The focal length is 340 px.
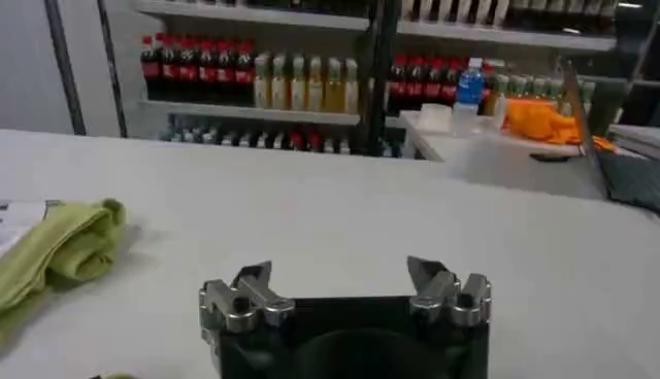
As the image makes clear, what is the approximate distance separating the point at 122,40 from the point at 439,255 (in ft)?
5.026

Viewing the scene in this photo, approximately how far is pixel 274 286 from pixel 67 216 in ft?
0.687

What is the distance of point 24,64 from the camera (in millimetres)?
1845

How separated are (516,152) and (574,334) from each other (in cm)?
64.3

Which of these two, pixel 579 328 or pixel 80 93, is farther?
pixel 80 93

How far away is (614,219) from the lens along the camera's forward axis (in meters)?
0.527

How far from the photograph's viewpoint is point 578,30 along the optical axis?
1356 mm

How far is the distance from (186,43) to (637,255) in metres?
1.474

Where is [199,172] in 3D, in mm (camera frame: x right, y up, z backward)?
(-227, 40, -576)

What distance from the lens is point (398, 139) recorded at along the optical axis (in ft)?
5.032

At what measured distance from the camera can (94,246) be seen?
0.326 metres

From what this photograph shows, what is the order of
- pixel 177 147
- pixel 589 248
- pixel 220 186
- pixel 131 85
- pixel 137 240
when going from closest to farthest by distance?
pixel 137 240 < pixel 589 248 < pixel 220 186 < pixel 177 147 < pixel 131 85

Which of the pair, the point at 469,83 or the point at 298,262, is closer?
the point at 298,262

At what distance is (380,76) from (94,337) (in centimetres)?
116.5

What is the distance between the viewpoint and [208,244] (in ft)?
1.270

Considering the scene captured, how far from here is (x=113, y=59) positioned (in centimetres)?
121.3

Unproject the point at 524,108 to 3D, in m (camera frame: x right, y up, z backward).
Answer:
(0.560, 0.257, -0.998)

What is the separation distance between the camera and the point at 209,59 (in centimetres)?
132.0

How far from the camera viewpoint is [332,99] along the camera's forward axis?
4.552ft

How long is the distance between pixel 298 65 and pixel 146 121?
28.76 inches

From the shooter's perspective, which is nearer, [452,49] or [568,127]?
[568,127]

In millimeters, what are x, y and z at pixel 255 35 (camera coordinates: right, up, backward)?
(-362, 736, -1559)

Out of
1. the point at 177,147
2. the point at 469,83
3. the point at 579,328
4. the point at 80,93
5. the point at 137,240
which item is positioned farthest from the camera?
the point at 80,93
